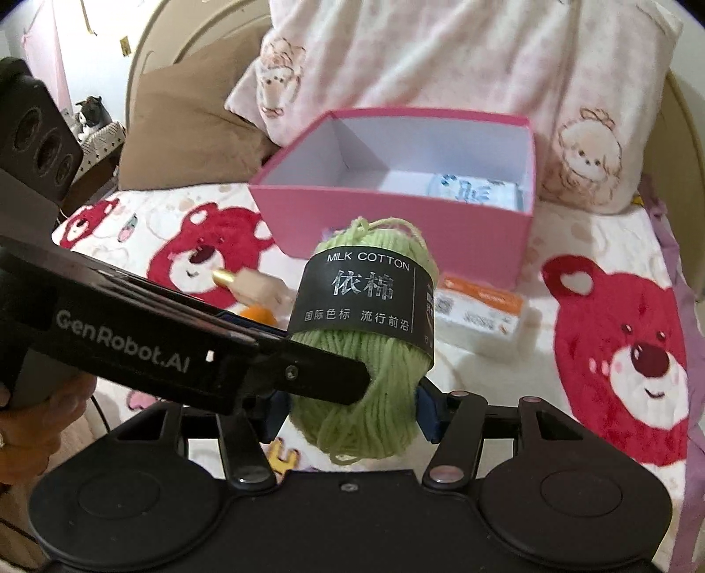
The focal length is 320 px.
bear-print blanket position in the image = (617, 353)
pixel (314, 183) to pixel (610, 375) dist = 43.7cm.
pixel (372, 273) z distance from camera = 14.2cm.
